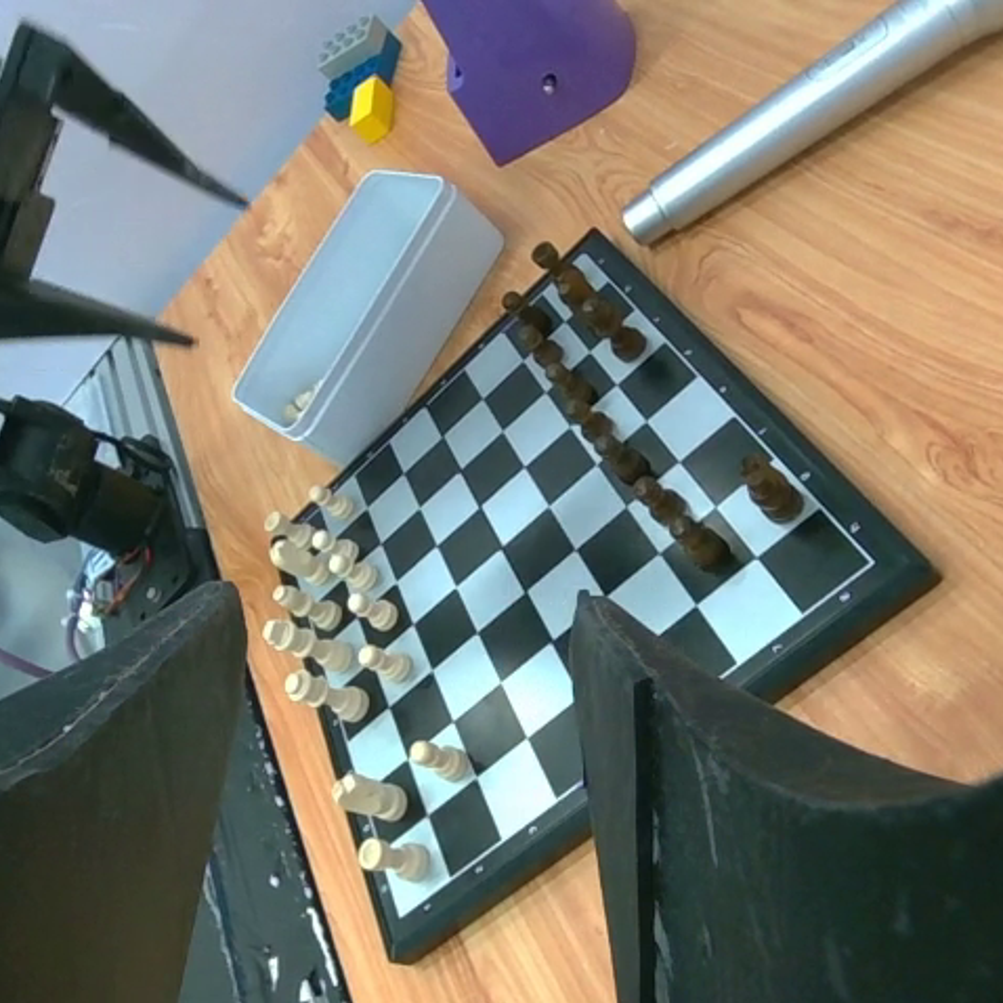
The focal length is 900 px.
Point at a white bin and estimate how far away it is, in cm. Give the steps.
Location: (372, 309)
Edge pixels: (291, 440), (449, 184)
Apparent span = sqrt((449 - 291)^2 + (440 - 184)^2) = 301 px
Actual span: about 18.4 cm
Distance = focal length * actual span / apparent span = 900 * 18.4 / 301 = 55.0 cm
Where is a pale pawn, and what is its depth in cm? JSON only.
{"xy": [401, 859], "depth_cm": 40.1}
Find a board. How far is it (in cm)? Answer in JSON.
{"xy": [496, 525], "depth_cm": 46.8}
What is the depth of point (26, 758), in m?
0.08
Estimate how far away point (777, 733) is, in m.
0.09
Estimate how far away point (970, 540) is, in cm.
33.3
